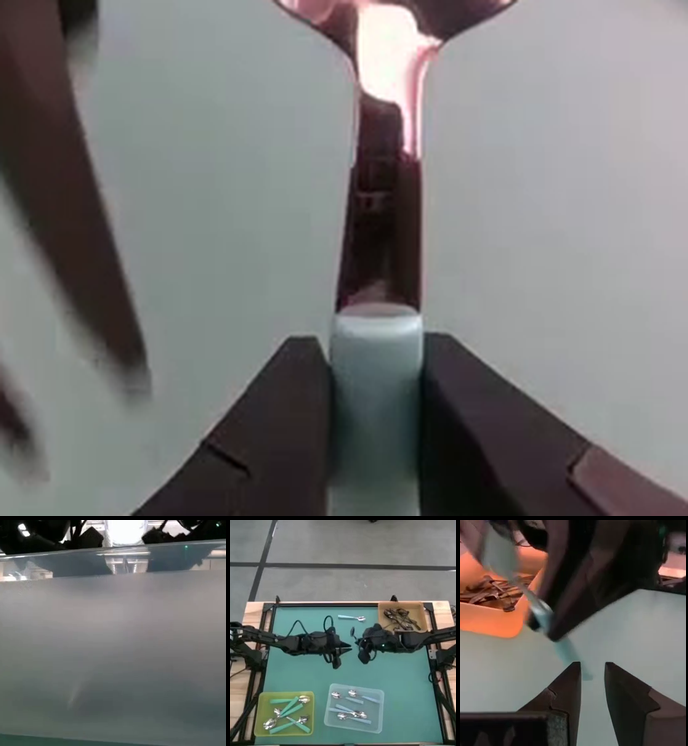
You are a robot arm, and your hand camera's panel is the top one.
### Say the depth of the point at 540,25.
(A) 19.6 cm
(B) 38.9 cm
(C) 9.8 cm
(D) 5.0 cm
(B) 38.9 cm

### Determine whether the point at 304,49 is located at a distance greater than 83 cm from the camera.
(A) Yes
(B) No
(B) No

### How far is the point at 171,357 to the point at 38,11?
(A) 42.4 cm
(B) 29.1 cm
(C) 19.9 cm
(C) 19.9 cm

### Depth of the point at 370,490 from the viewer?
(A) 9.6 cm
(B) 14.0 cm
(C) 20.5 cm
(A) 9.6 cm

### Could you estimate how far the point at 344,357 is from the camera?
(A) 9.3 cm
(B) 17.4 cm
(A) 9.3 cm

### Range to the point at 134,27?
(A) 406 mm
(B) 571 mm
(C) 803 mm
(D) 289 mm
(A) 406 mm

